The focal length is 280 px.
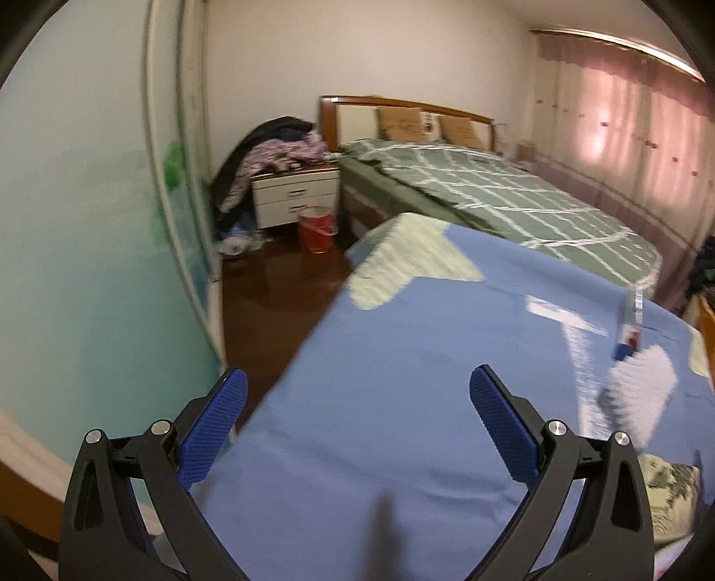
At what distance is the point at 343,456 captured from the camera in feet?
0.462

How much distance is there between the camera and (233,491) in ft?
0.379

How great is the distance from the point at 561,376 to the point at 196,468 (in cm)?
25.5

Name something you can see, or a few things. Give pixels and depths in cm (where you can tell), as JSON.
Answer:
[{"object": "white nightstand", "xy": [295, 197], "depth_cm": 173.5}, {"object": "packet", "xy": [639, 402]}, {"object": "wrapper", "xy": [626, 344]}, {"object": "carton", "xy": [670, 483]}, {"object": "red bucket", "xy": [317, 228], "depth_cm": 169.8}, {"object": "wardrobe door", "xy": [90, 268]}]

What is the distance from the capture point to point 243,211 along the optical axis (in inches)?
67.77

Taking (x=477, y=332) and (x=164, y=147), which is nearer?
(x=477, y=332)

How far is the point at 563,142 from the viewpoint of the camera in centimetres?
207.3

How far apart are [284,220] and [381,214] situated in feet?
2.418

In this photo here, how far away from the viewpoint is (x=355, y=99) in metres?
1.788

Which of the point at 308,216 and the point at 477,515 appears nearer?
the point at 477,515

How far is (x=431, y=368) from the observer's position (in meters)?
0.193

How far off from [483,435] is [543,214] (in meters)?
1.381

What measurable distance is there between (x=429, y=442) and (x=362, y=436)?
0.138 ft

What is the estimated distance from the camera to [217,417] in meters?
0.081

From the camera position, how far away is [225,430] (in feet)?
0.280

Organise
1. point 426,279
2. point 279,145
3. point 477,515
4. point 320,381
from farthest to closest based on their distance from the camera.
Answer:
point 279,145 > point 426,279 > point 320,381 > point 477,515

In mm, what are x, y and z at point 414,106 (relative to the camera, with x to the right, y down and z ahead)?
(523, -1656, 1971)

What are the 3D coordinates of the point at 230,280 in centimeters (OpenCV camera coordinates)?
(-75.8, -8.7, 156.5)
